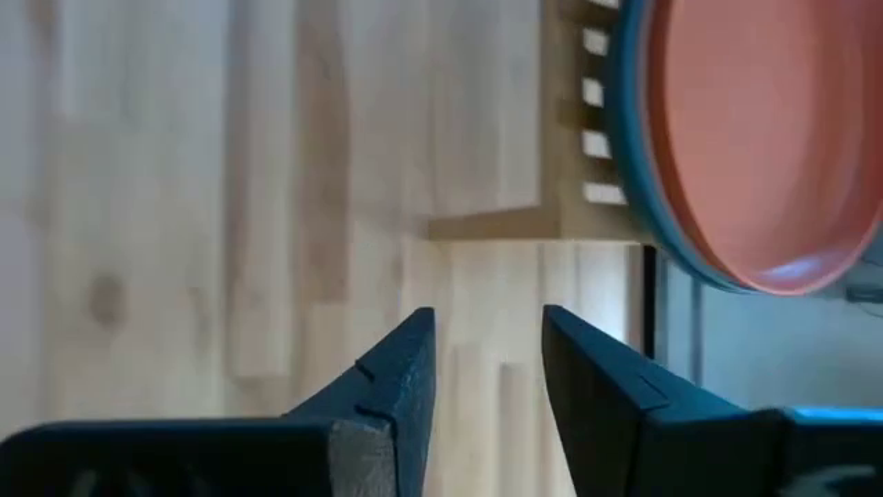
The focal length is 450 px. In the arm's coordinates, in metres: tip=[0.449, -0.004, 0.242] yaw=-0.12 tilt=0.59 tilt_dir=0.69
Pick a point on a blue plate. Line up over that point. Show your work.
Blue plate: pixel (624, 71)
Where the gripper would land: (324, 290)
Offset right in the image ≈ 0.091 m
Offset up in the image ≈ 0.101 m
Image right, in the arm's axes = (cos(yaw), sin(yaw)) = (cos(-0.12), sin(-0.12)) = (0.993, -0.120)
Image up, in the arm's axes = (-sin(yaw), cos(yaw)) = (0.120, 0.993)
Move = offset right × image right + offset up × image up = 0.091 × (0.993, -0.120) + 0.101 × (0.120, 0.993) = (0.102, 0.089) m
Goal = tip + move = (0.449, -0.004) + (0.102, 0.089) = (0.551, 0.085) m
Length of the move = √(0.102² + 0.089²) = 0.135 m
Lined up before moving (within 0.02 m)? 0.135 ≥ 0.02, so no
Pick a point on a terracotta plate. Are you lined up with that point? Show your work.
Terracotta plate: pixel (765, 80)
Where the gripper would land: (324, 290)
Offset right in the image ≈ 0.199 m
Offset up in the image ≈ 0.120 m
Image right, in the arm's axes = (cos(yaw), sin(yaw)) = (cos(-0.12), sin(-0.12)) = (0.993, -0.120)
Image up, in the arm's axes = (-sin(yaw), cos(yaw)) = (0.120, 0.993)
Move = offset right × image right + offset up × image up = 0.199 × (0.993, -0.120) + 0.120 × (0.120, 0.993) = (0.212, 0.095) m
Goal = tip + move = (0.449, -0.004) + (0.212, 0.095) = (0.661, 0.091) m
Length of the move = √(0.212² + 0.095²) = 0.232 m
Lined up (within 0.02 m)? 0.232 ≥ 0.02, so no
